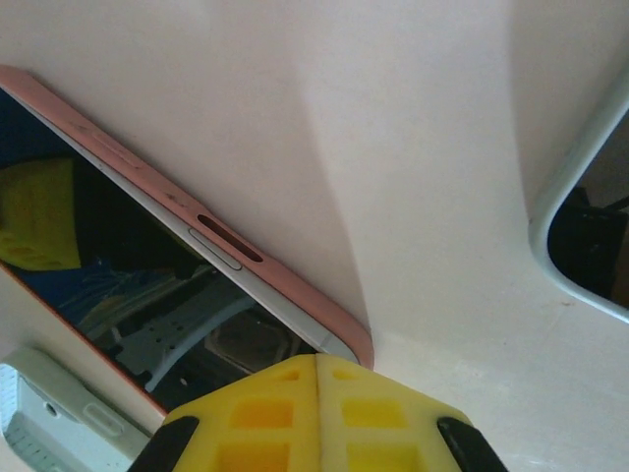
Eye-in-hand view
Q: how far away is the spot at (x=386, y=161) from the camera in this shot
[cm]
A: 8.8 centimetres
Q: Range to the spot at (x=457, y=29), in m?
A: 0.075 metres
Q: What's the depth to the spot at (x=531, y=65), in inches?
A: 2.8 inches
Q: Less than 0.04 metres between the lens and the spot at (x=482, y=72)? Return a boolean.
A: false
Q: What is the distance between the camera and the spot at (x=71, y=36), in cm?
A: 11.0 centimetres
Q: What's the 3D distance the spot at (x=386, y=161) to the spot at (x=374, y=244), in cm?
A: 2.1 centimetres
